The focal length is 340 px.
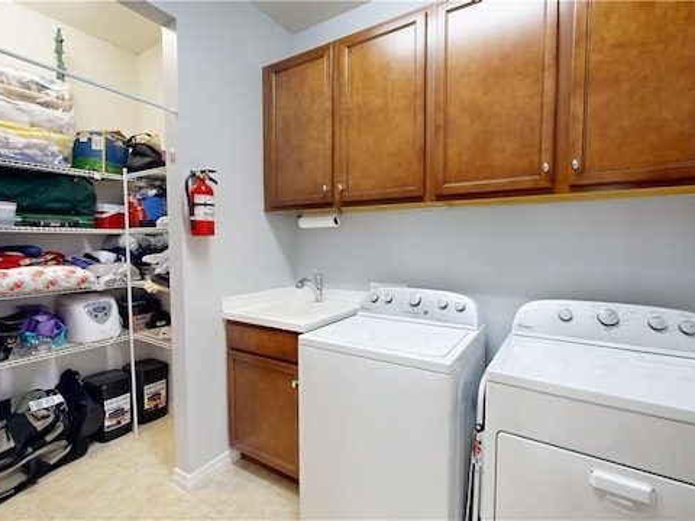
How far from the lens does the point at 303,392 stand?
1.44m

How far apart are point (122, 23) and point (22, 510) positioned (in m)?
2.82

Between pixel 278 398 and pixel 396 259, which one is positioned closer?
pixel 278 398

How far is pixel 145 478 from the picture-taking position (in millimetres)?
1820

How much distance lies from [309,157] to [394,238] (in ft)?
2.17

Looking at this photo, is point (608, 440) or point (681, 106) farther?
point (681, 106)

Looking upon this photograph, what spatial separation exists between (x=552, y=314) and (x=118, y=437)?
2578 mm

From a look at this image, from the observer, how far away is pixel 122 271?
7.40 feet

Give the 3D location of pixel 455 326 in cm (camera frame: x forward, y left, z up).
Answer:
(160, -50, -31)

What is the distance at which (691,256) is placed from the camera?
1.31 meters

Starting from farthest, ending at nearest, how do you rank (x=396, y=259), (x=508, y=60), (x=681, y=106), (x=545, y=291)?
(x=396, y=259), (x=545, y=291), (x=508, y=60), (x=681, y=106)

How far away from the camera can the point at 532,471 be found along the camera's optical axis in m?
0.99

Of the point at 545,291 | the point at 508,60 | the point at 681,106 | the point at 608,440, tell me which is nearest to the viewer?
the point at 608,440

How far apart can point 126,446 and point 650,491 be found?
2507 millimetres

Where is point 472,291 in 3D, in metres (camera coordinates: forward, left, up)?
(1.77, -0.65, -0.16)

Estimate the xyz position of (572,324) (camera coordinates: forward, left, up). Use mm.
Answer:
(1370, -904, -258)

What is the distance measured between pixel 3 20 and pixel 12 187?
3.53 ft

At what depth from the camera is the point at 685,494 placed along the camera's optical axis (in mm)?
821

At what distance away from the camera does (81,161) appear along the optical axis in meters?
2.11

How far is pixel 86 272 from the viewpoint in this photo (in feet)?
6.57

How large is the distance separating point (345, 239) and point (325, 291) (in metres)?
0.37

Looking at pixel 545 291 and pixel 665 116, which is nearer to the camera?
pixel 665 116

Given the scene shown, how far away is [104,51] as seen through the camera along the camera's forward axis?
8.33ft
